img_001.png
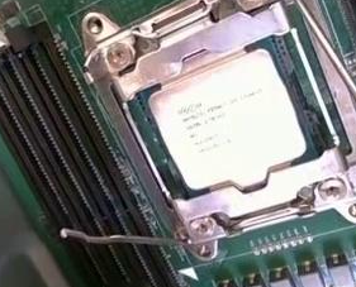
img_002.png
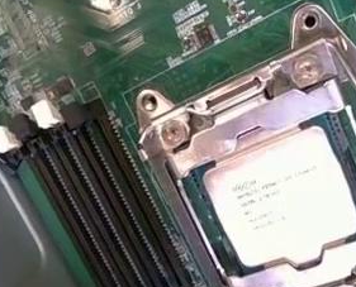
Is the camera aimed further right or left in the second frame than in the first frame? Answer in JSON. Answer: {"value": "left"}
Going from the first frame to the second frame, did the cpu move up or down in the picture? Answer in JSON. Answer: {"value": "down"}
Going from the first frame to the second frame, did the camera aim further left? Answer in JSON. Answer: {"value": "yes"}
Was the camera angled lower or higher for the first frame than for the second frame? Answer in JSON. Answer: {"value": "lower"}
